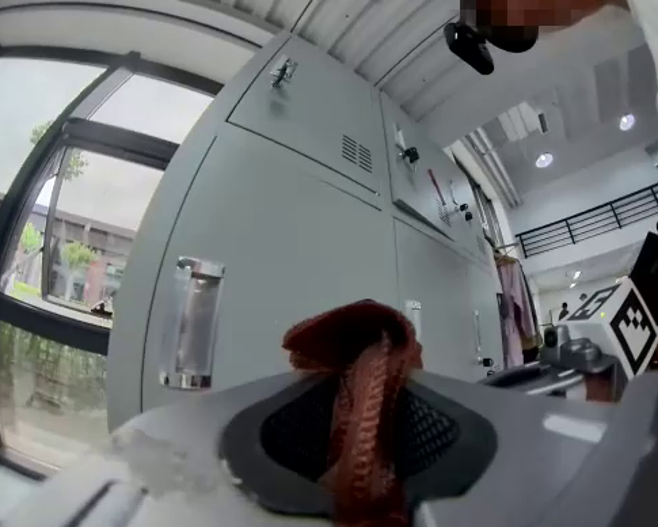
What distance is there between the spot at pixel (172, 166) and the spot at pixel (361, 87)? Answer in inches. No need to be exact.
21 in
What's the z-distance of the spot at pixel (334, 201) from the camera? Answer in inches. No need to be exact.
11 in
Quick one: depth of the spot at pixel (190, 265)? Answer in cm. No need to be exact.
16 cm
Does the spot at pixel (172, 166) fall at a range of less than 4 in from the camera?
no
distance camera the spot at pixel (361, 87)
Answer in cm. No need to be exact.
44 cm
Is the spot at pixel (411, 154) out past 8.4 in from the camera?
yes
